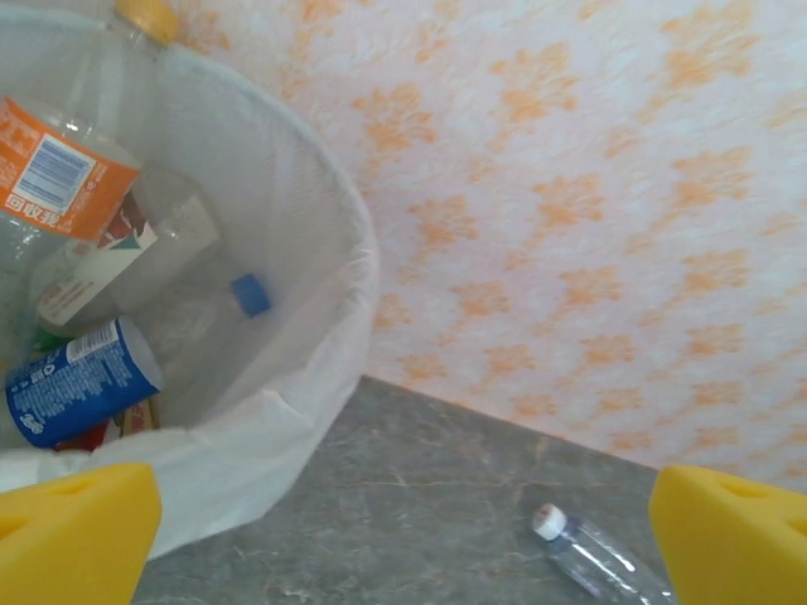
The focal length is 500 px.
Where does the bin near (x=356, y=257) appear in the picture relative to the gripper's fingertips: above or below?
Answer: In the picture, the bin near (x=356, y=257) is above the gripper's fingertips.
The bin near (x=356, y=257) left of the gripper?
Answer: yes
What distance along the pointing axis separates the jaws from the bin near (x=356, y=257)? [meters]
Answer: The fingertips would draw even with the bin near (x=356, y=257) after a forward move of 0.165 m.
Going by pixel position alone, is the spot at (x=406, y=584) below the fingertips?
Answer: Yes.
